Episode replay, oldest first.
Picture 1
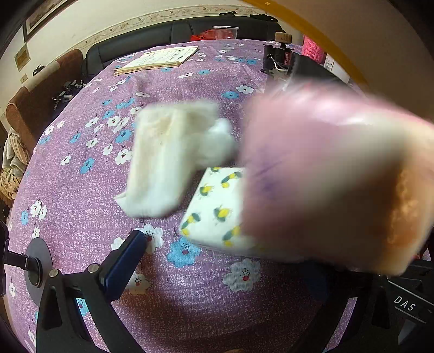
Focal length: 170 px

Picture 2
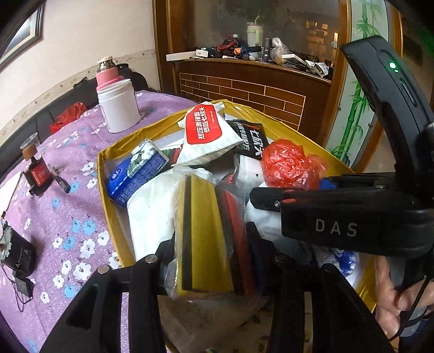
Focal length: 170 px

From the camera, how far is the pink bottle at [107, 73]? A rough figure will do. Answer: 317 mm.
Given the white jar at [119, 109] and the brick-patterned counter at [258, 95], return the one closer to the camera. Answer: The white jar.
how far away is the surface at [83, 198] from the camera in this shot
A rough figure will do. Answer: 185 mm.
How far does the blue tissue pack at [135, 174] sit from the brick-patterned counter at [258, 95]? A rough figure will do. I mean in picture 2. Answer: 801 mm.
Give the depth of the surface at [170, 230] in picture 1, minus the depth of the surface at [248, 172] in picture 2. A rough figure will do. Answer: -46 mm.
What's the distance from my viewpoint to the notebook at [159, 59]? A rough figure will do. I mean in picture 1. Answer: 333 mm.
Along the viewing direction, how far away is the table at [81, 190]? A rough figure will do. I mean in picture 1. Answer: 131 mm.
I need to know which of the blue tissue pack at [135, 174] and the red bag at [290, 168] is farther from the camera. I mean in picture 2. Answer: The blue tissue pack.
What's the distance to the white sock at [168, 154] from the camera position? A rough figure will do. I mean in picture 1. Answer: 115 mm.
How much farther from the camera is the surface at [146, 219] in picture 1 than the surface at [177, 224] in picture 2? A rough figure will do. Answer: 30 mm.
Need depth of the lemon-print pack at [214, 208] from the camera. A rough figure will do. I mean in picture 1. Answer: 88 mm.
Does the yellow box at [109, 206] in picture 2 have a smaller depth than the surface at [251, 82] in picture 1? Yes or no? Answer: Yes.
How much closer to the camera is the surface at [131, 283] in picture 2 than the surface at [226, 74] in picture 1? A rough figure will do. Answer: 196 mm.
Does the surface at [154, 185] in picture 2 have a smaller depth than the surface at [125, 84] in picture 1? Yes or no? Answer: Yes.
